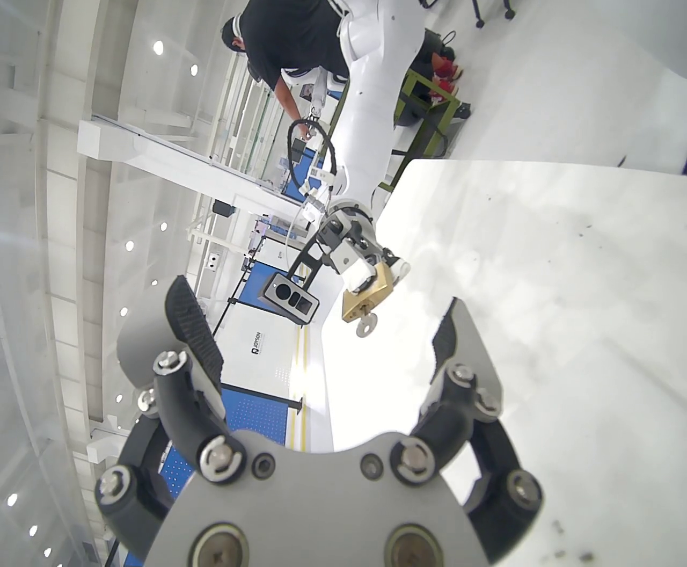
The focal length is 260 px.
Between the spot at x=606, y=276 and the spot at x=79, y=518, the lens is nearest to the spot at x=606, y=276.
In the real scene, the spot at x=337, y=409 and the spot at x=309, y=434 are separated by 192 cm, point to point.
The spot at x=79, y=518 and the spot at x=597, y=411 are 780 cm apart.
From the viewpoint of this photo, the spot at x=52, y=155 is 244 cm away.
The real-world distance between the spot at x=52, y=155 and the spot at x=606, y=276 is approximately 407 cm.
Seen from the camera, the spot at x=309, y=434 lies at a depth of 220 cm.
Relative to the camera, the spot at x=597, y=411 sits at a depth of 17 cm.
